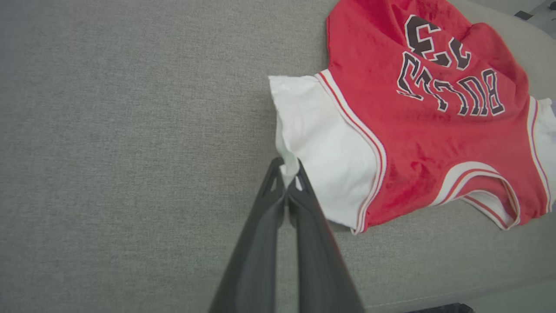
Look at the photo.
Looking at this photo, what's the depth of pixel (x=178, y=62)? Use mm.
roughly 200 millimeters
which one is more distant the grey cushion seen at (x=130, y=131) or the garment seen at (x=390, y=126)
the garment
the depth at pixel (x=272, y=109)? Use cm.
roughly 20.4 centimeters
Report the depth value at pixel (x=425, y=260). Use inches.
roughly 8.0 inches
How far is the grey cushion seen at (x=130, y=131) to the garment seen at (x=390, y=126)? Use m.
roughly 0.240 meters
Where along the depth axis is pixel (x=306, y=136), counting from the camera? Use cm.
roughly 15.1 centimeters
